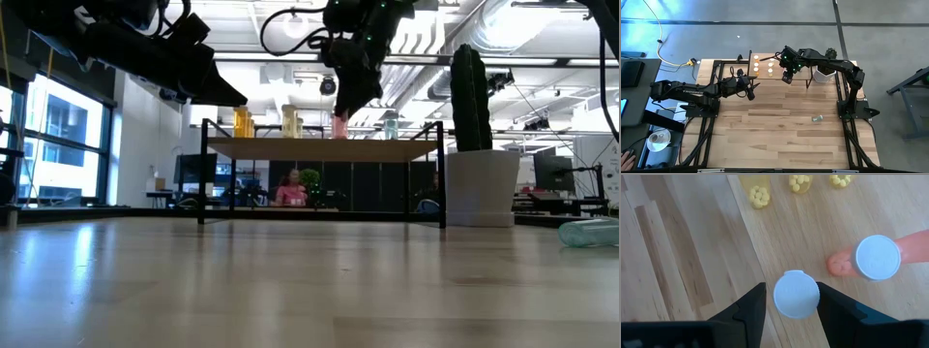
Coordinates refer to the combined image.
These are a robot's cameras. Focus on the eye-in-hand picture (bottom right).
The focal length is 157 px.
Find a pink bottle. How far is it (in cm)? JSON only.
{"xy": [796, 294], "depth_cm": 8.7}
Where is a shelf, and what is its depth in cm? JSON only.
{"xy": [814, 237], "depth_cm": 15.6}
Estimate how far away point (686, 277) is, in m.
0.29
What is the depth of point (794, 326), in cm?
14.5
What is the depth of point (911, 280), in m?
0.15
